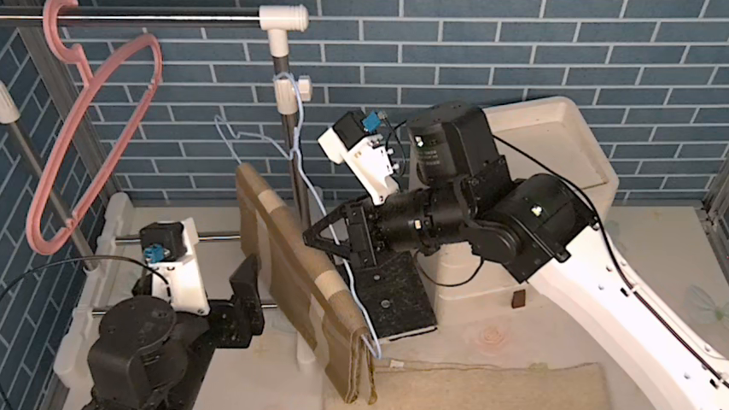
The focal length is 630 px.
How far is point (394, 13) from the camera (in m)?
0.96
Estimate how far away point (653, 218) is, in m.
1.23
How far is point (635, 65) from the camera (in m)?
1.04
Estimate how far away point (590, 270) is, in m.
0.50
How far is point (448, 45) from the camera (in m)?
1.01
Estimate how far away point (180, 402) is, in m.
0.53
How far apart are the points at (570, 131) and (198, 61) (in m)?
0.61
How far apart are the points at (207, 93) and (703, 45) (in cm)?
82.4
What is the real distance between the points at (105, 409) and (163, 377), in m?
0.06
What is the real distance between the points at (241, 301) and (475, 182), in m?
0.26
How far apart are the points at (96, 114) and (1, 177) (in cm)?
24.6
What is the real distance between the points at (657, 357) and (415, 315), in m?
0.58
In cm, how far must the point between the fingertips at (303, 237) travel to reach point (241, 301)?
9.9
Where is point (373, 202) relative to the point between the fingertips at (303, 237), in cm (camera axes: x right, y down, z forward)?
7.6, -3.2, -6.4
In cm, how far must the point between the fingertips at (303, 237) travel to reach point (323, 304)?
10.8
